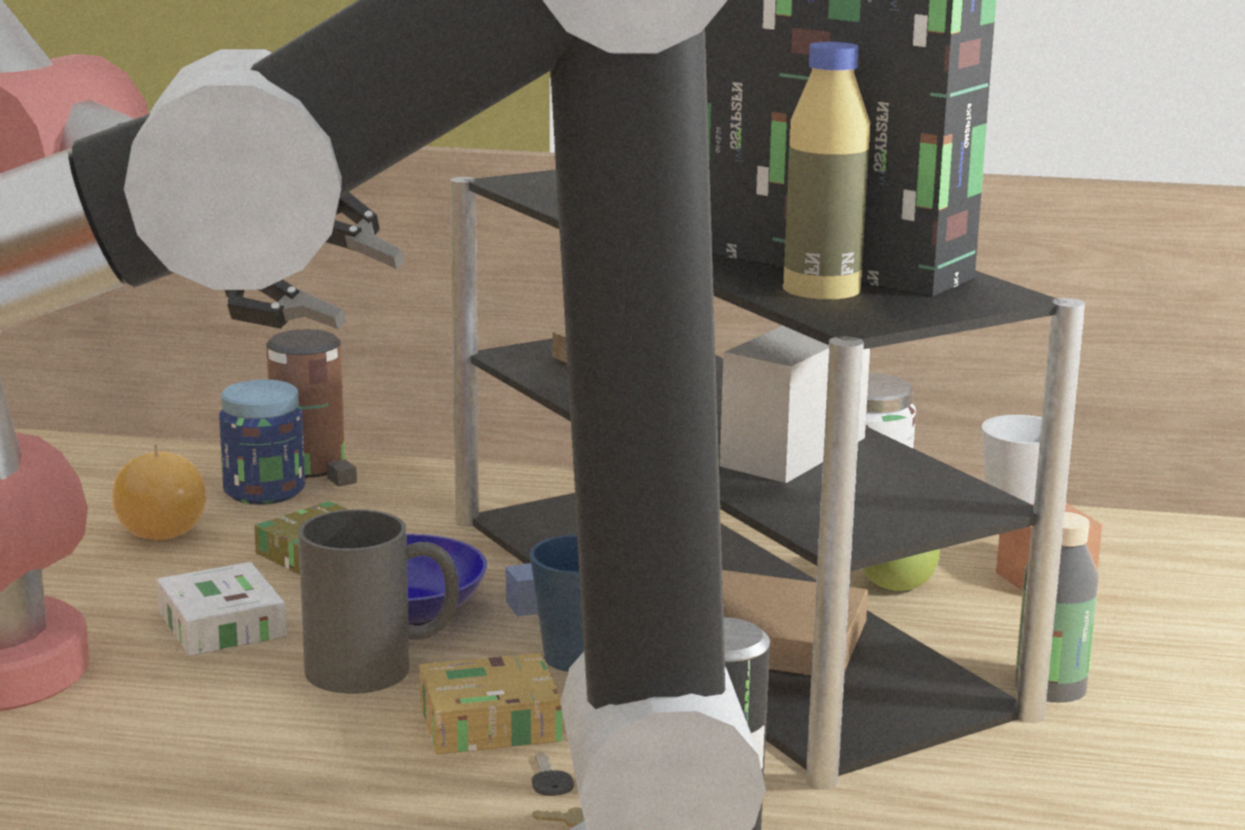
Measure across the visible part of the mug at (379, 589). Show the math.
Physical size ≈ 12.7 cm
Endpoints: (376, 510), (384, 688)
Size in the image = √((384 − 376)² + (688 − 510)²) = 178 px
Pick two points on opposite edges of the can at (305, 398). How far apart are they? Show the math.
Physical size ≈ 13.2 cm
Endpoints: (303, 329), (308, 477)
Size in the image = √((308 − 303)² + (477 − 329)²) = 148 px
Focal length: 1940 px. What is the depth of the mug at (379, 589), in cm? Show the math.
Depth = focal length × physical size / size in the image = 1940 × 12.7 / 178 = 138.4 cm
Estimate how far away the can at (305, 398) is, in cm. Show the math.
Depth = focal length × physical size / size in the image = 1940 × 13.2 / 148 = 173.0 cm
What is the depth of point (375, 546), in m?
1.326
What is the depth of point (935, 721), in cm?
131.5
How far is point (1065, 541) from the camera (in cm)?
132.9
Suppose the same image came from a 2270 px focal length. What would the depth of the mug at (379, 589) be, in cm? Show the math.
Depth = focal length × physical size / size in the image = 2270 × 12.7 / 178 = 162.0 cm
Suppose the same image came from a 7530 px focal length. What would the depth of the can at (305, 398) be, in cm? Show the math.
Depth = focal length × physical size / size in the image = 7530 × 13.2 / 148 = 671.6 cm
